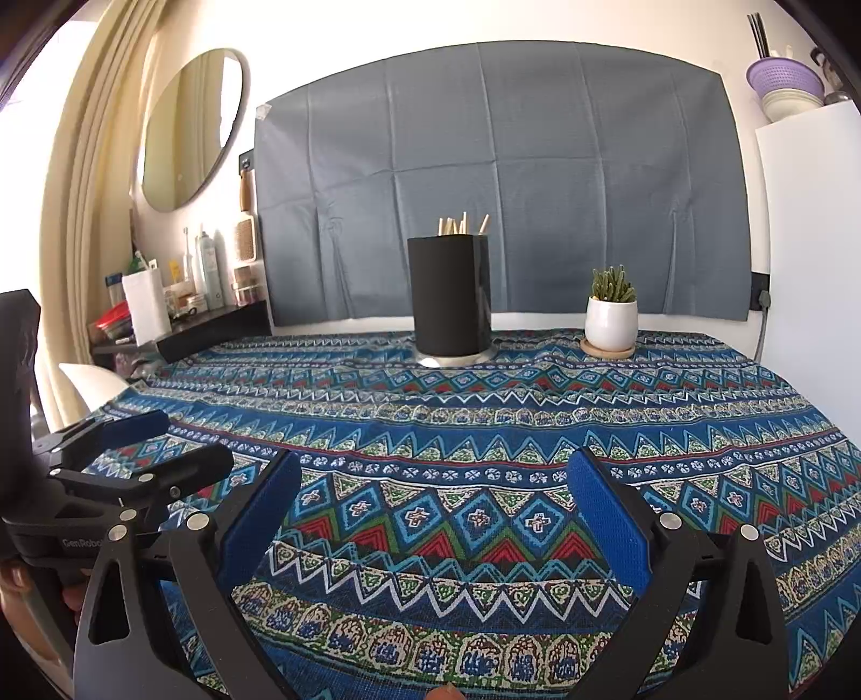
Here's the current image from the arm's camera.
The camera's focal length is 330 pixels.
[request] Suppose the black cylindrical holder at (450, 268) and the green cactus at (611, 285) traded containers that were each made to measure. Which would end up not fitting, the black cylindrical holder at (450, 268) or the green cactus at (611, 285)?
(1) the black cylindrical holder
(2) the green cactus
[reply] 1
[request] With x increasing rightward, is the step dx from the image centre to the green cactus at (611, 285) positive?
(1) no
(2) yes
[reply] 2
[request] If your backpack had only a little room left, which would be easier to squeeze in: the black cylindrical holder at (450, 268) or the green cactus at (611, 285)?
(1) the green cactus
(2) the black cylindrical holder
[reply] 1
